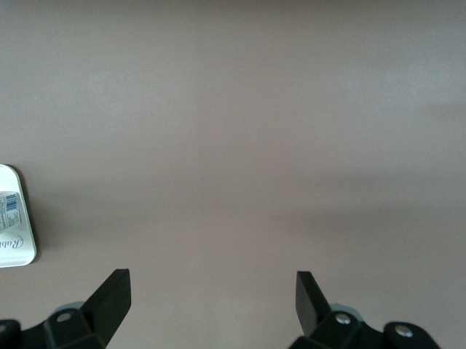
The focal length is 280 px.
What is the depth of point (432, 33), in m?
0.513
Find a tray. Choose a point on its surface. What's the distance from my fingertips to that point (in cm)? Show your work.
Where the fingertips would meet: at (216, 278), depth ≈ 16.4 cm
Tray: at (16, 251), depth ≈ 59.4 cm
Forward = object depth − fingertip depth = 59.4 − 16.4 = 43.0 cm
Right of the fingertips ≈ -45.4 cm
Down from the fingertips ≈ 10.2 cm
Straight-line distance = √(forward² + right² + down²) = √(43.0² + (-45.4)² + 10.2²) = 63.4 cm
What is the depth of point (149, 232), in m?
0.591
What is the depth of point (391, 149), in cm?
55.2
